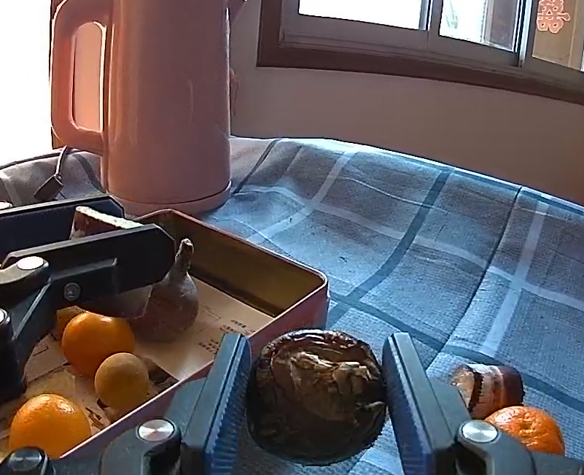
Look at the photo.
How far into the scene is the point at [161, 383], counting from the camera (centimeters)?
about 22.4 cm
At what distance from the camera does the point at [330, 82] appear (centimeters)?
about 124.7 cm
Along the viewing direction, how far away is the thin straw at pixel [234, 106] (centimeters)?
no thin straw in view
From this vantage point, how far off is the checked cloth at pixel [454, 252] (centimeters)?
about 35.6 cm
